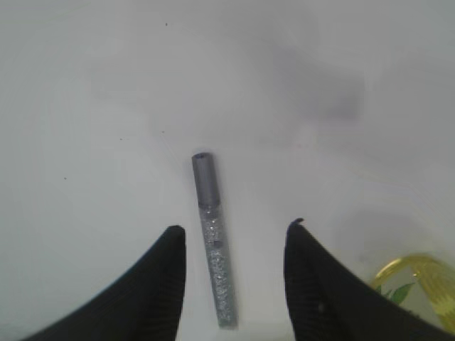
what sideways move puts the gripper in line with the glitter glue tube @ <217, 250> (inches)? Answer: left: 0.4 in
Going 2 in along the direction the fingers point: short of the glitter glue tube @ <217, 250> still? Answer: yes
